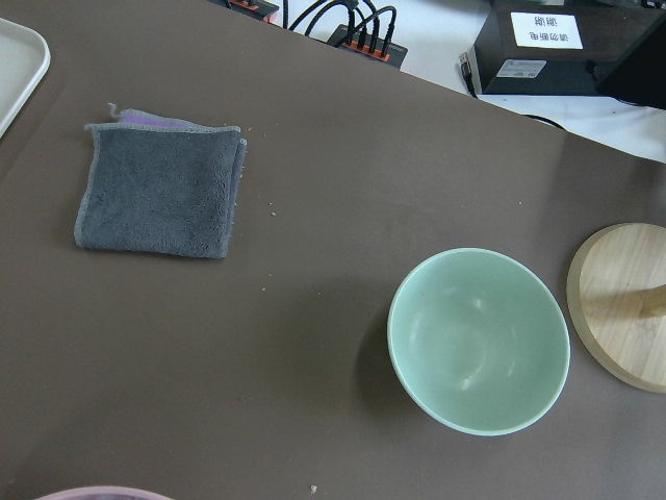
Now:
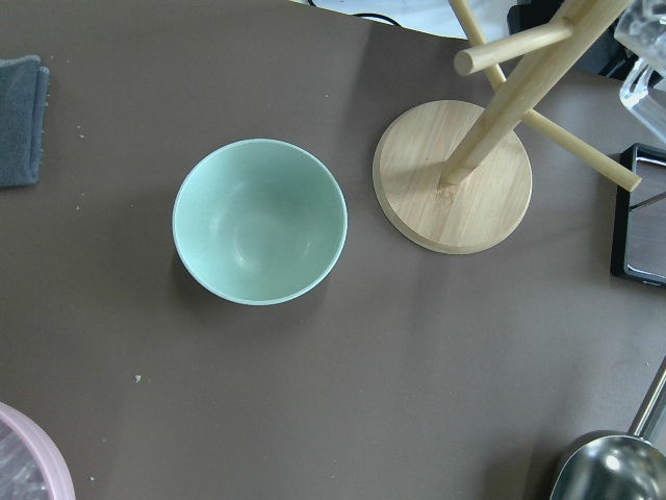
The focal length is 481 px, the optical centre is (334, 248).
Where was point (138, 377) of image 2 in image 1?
[314, 488]
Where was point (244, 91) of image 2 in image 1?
[437, 187]
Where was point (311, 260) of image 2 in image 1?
[518, 386]
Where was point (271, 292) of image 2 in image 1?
[480, 418]
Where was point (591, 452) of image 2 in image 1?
out of view
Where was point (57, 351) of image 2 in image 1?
[231, 445]
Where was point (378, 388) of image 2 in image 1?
out of view
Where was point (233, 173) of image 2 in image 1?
[442, 279]
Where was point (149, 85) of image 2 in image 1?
[343, 170]
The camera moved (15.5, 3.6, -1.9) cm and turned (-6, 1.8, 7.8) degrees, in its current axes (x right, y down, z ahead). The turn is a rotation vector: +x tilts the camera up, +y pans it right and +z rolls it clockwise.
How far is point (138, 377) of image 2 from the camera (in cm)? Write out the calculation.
Match in image 1: (314, 488)
Lens distortion: small
Corrected for the turn = (314, 488) rotated by (6, -1.8, -7.8) degrees = (328, 430)
Disparity in x = 328 - 138 = 190 px
Pixels from centre = 328 - 334 = -6 px
Depth = (focal length * move right - pixels from centre * move ahead) / disparity = (481 * 15.5 - (-6) * (-1.9)) / 190 = (7455.5 - 11.4) / 190 = 7444.1 / 190 = 39.2 cm
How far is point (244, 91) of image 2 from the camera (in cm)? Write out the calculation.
Match in image 1: (437, 187)
Lens distortion: small
Corrected for the turn = (437, 187) rotated by (6, -1.8, -7.8) degrees = (410, 123)
Disparity in x = 410 - 244 = 166 px
Pixels from centre = 410 - 334 = 76 px
Depth = (focal length * move right - pixels from centre * move ahead) / disparity = (481 * 15.5 - 76 * (-1.9)) / 166 = (7455.5 - (-144.4)) / 166 = 7599.9 / 166 = 45.8 cm
